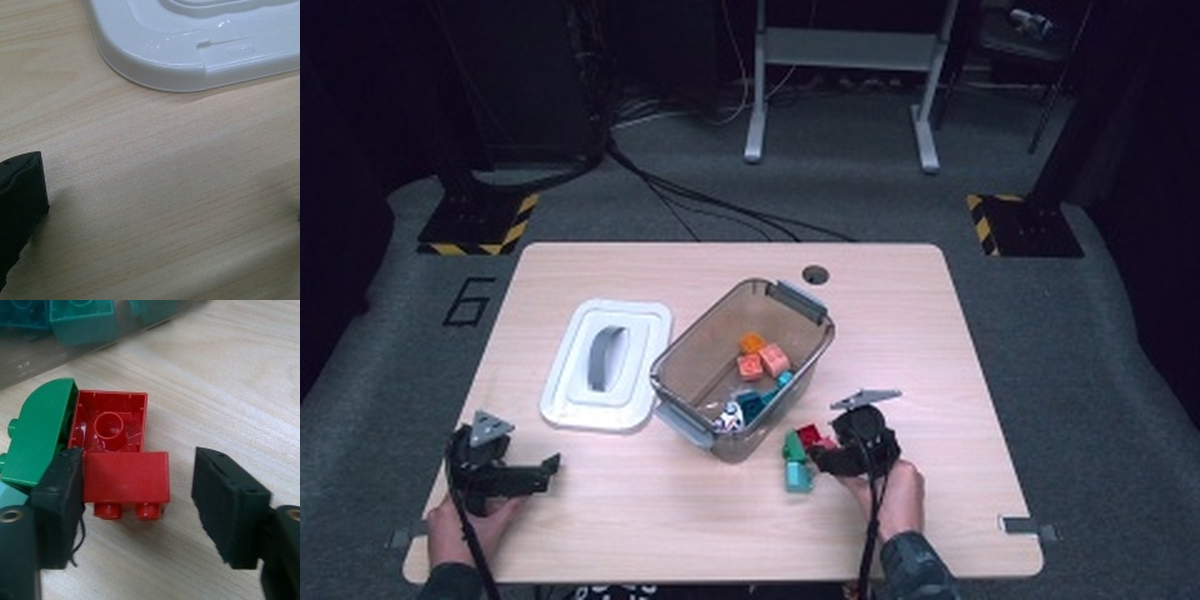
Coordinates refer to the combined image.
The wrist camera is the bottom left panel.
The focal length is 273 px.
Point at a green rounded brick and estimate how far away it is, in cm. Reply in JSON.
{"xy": [39, 434], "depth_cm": 10.9}
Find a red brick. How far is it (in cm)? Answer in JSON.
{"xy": [127, 477], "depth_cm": 8.7}
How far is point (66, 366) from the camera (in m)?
0.155
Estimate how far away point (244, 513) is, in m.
0.067
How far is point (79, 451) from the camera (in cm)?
8.8
